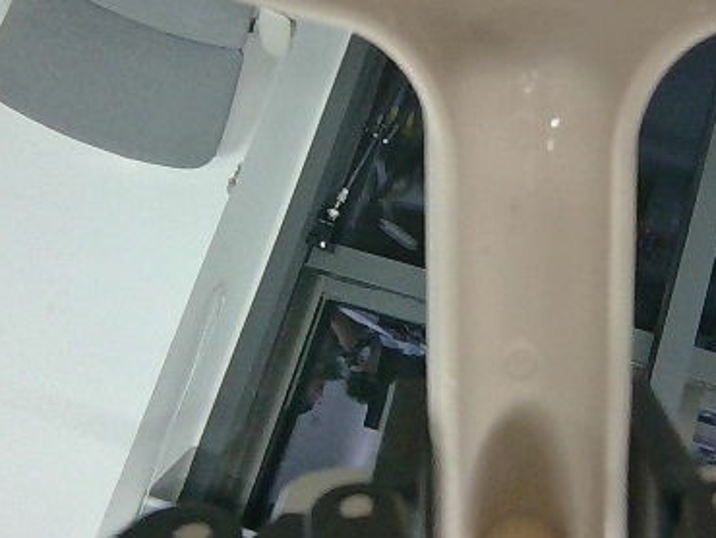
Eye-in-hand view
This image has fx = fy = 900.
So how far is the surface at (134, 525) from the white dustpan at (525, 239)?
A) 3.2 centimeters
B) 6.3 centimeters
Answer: B
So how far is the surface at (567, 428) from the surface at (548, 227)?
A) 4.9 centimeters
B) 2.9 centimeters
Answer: B
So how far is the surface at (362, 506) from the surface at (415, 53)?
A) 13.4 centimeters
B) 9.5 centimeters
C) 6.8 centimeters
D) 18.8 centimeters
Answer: C
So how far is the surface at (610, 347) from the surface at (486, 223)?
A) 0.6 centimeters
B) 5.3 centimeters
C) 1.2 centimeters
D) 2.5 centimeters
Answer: D
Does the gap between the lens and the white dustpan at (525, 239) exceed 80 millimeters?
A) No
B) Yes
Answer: B
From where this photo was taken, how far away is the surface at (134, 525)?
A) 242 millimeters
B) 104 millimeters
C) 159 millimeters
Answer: B
